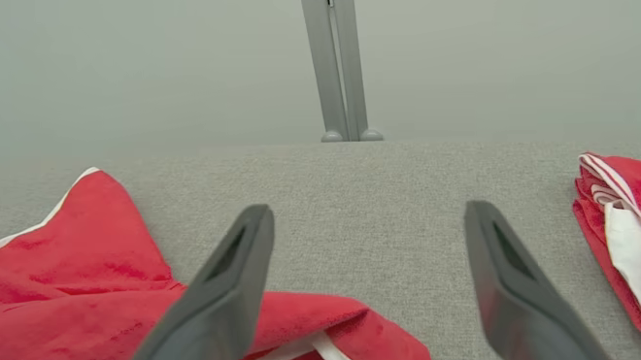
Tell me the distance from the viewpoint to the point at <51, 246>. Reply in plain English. Seen from the camera, the point at <51, 246> lies at a depth of 38.5 centimetres.
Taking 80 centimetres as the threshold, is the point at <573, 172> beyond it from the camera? no
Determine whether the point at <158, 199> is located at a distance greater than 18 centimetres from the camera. yes
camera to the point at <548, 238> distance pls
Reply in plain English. The camera sees the point at <548, 238> at a depth of 32.0 centimetres.
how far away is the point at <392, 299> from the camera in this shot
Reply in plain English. By my estimate, the point at <392, 299> is 29.7 centimetres from the camera.
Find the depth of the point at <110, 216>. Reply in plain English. The point at <110, 216> has a depth from the camera of 38.5 centimetres.
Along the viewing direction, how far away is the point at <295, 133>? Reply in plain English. The camera's distance to the point at <295, 133> comes out to 85.3 centimetres.
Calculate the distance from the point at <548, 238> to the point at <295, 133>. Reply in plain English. The segment joining the point at <548, 238> and the point at <295, 133> has a length of 58.2 centimetres.
